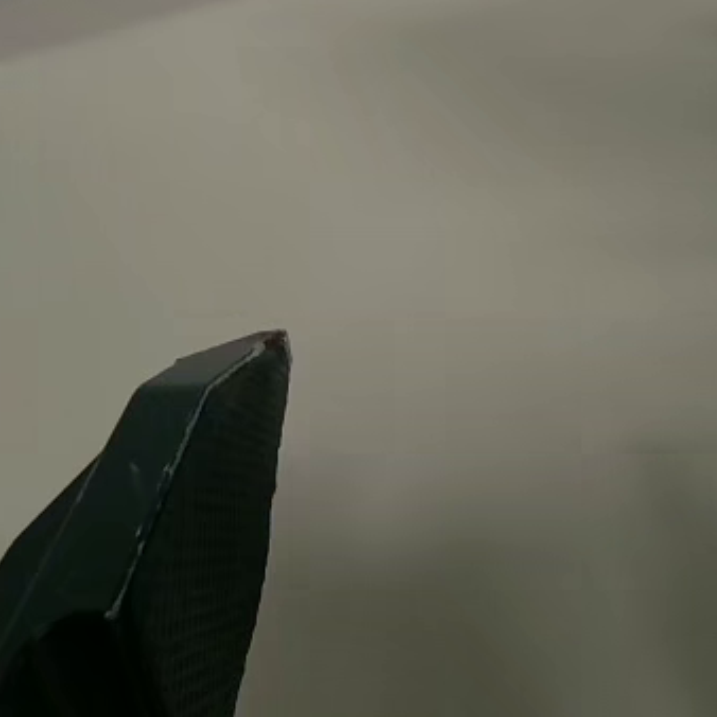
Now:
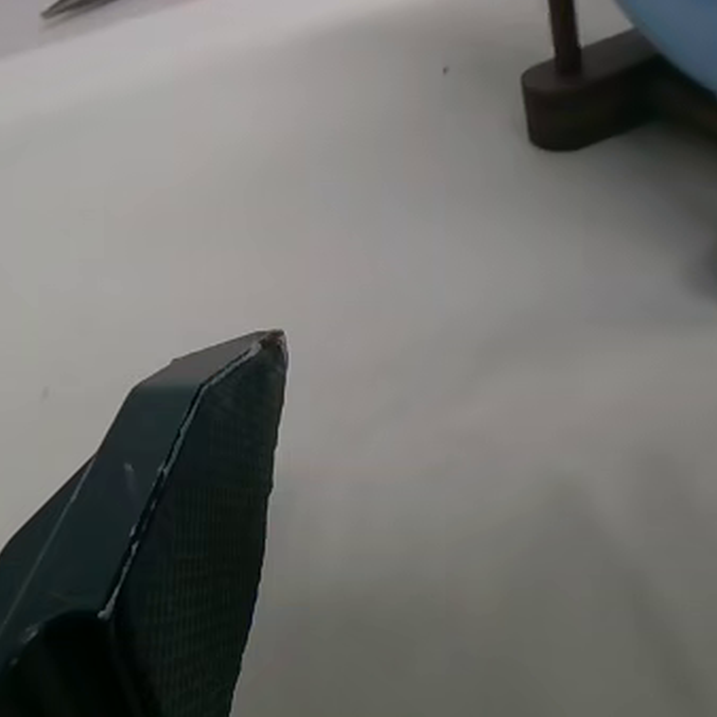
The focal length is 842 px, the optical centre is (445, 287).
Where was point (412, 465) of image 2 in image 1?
out of view
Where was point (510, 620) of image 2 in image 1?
out of view
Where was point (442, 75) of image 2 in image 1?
out of view
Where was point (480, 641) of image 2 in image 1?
out of view
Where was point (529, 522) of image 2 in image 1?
out of view
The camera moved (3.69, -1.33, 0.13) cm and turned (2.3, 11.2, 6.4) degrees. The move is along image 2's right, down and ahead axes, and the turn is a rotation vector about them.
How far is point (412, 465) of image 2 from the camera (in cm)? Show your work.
Same point in image 1: out of view, so can't triangulate
Estimated depth ≈ 15.0 cm
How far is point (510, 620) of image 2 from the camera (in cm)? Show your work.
Same point in image 1: out of view, so can't triangulate
Estimated depth ≈ 11.9 cm
